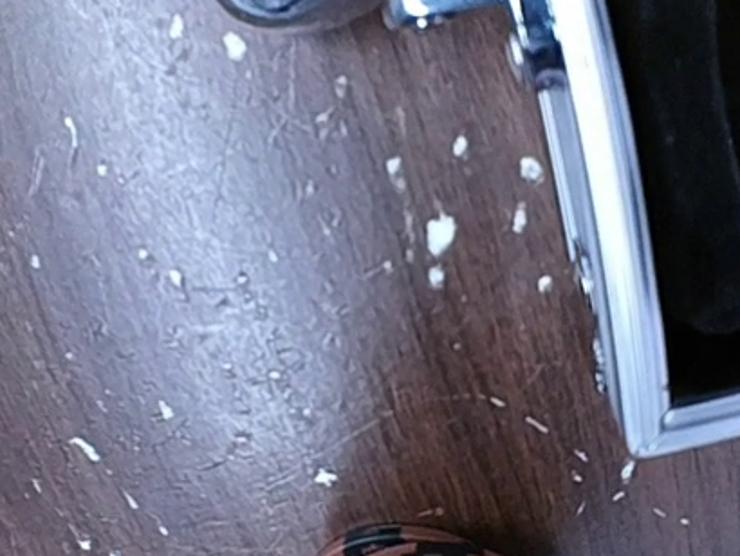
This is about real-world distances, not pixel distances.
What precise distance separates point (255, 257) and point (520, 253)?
3.9cm

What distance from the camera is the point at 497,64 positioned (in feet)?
0.259

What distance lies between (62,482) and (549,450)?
9.2cm

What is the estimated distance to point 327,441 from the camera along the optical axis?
0.096 meters

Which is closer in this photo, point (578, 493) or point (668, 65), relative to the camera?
point (668, 65)

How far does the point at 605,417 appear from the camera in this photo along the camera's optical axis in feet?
0.292

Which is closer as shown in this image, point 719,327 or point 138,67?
point 719,327

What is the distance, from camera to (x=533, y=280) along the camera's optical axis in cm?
8.5

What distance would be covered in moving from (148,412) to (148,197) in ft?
0.120

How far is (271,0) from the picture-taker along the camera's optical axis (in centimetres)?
6.5

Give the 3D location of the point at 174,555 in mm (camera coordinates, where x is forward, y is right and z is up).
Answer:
(107, -39, -53)

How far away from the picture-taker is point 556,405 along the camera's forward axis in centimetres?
9.0

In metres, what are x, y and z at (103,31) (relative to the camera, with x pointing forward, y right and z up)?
(0.085, -0.042, 0.038)

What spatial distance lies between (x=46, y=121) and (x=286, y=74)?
0.042 meters

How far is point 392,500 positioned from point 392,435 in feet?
0.041

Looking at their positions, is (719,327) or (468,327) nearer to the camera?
(719,327)

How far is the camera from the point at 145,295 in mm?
94

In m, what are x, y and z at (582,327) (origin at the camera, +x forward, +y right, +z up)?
(0.086, 0.031, -0.007)

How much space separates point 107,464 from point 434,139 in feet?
0.268

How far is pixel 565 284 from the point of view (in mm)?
85

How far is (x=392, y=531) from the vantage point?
0.096 metres
